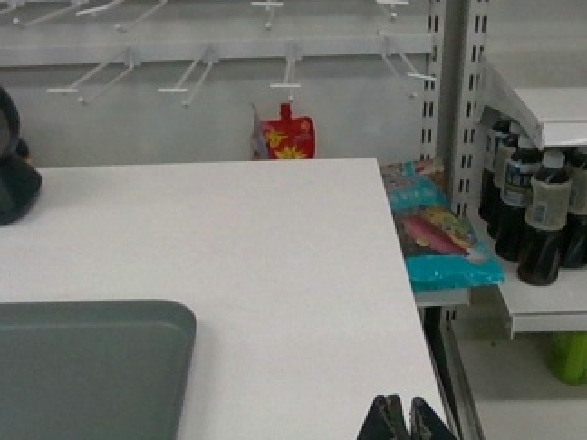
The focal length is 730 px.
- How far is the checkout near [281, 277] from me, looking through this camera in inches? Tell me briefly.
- Roughly 23.0 inches from the viewpoint.
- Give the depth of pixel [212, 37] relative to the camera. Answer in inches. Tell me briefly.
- 45.6 inches or so.
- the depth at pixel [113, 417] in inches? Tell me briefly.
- Pixel [113, 417] sits about 17.4 inches away.
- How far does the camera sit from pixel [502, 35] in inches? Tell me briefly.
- The camera is 46.5 inches from pixel [502, 35].
